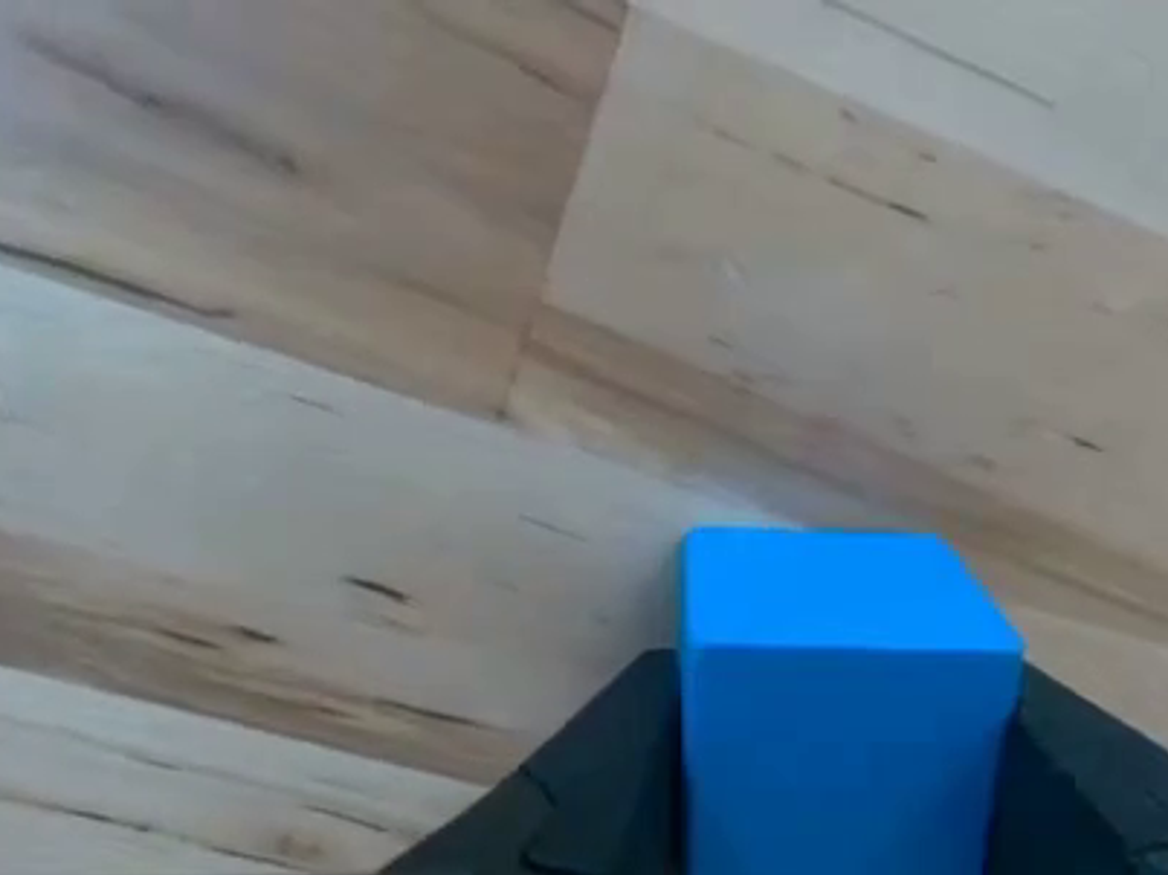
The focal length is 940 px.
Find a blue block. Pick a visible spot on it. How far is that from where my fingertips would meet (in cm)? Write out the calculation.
Where the fingertips would meet: pixel (814, 685), depth ≈ 10.9 cm
Blue block: pixel (850, 641), depth ≈ 8.3 cm
Forward = object depth − fingertip depth = 8.3 − 10.9 = -2.6 cm
Right of the fingertips ≈ 0.1 cm
Down from the fingertips ≈ -0.8 cm
Straight-line distance = √(forward² + right² + down²) = √((-2.6)² + 0.1² + (-0.8)²) = 2.7 cm
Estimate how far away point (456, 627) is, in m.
0.11
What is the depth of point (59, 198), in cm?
9.1
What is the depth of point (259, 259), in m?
0.10
